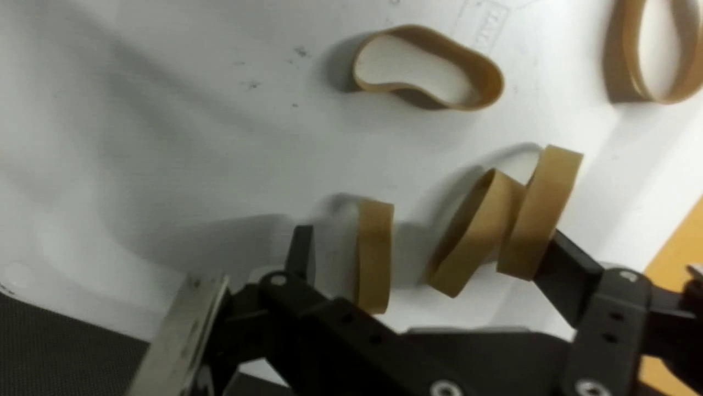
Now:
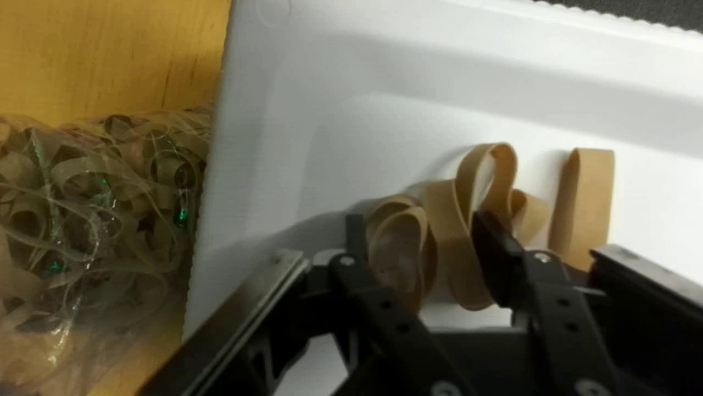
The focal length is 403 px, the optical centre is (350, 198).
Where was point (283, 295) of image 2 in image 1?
on the gripper
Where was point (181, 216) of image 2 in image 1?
out of view
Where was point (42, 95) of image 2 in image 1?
out of view
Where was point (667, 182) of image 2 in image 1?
out of view
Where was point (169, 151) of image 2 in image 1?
out of view
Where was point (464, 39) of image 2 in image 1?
out of view
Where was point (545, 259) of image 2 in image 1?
on the gripper
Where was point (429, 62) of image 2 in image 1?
out of view
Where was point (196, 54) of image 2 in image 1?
out of view
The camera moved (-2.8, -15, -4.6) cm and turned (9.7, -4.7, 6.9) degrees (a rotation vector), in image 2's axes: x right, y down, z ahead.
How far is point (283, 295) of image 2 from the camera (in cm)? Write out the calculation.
In image 1: it moves with the camera, so can't triangulate
Estimated depth ≈ 10.7 cm
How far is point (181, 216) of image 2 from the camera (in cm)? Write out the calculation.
In image 1: out of view, so can't triangulate
Estimated depth ≈ 22.2 cm
